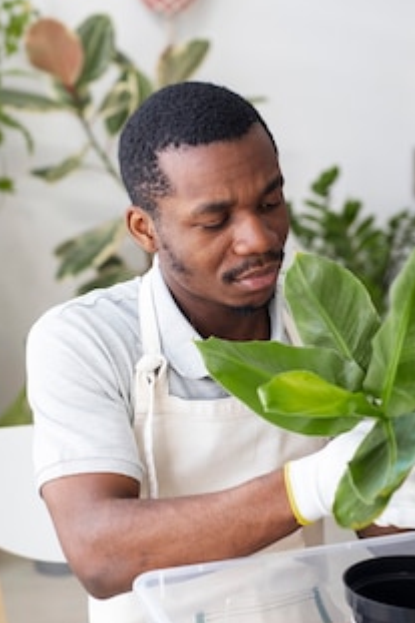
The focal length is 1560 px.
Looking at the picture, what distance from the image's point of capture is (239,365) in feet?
4.09

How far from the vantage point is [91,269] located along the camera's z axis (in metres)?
3.74

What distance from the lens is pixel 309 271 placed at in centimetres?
130

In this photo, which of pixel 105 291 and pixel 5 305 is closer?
pixel 105 291

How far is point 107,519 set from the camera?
4.92 feet

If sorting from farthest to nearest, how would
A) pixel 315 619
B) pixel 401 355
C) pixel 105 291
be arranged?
1. pixel 105 291
2. pixel 315 619
3. pixel 401 355

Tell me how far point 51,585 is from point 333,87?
1479 mm

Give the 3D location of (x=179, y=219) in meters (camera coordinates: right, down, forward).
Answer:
(-0.03, -0.10, 1.61)

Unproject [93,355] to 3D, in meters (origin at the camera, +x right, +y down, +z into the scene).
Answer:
(-0.12, 0.05, 1.67)

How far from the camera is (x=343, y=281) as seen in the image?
130 centimetres

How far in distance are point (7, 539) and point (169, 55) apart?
1857 mm

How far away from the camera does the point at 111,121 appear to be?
3432 mm

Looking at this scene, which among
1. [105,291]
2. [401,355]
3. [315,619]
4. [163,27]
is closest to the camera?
[401,355]

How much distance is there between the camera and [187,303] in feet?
5.58

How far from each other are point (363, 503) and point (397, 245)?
270 centimetres

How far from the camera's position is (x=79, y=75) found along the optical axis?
339cm

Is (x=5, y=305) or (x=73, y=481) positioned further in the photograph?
(x=5, y=305)

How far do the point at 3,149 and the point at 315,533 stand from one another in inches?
81.6

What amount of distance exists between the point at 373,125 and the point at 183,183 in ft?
8.26

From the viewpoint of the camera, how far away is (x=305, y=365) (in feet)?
4.14

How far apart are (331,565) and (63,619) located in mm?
1814

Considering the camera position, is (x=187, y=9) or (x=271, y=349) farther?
(x=187, y=9)

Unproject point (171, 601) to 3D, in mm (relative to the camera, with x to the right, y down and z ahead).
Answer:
(-32, 257, 1378)
